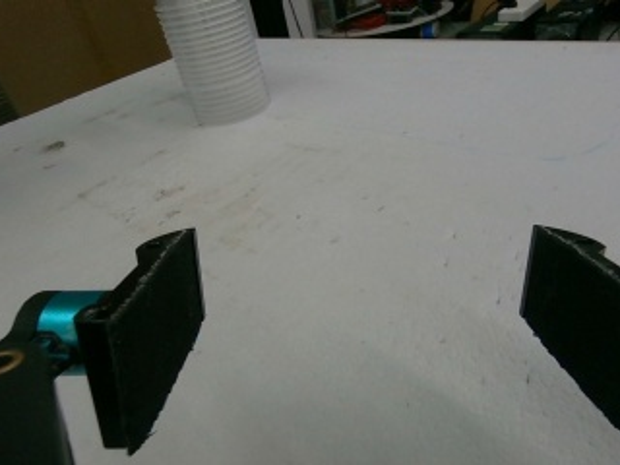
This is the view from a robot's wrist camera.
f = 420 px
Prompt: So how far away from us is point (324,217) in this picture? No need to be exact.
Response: 0.22 metres

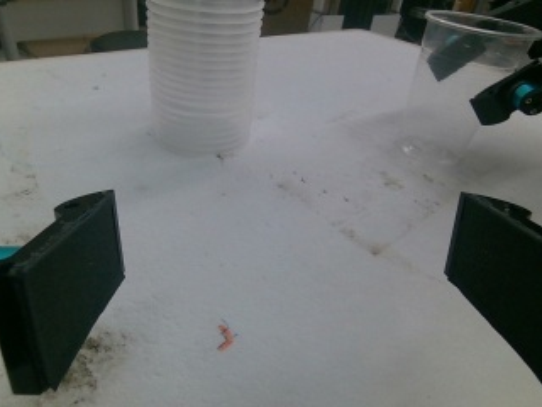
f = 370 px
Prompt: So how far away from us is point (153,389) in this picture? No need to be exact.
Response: 0.12 metres

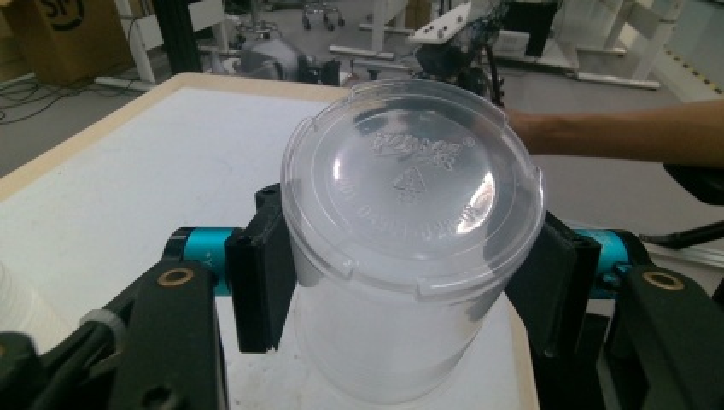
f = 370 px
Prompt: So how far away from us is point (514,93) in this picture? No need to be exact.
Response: 2.26 metres

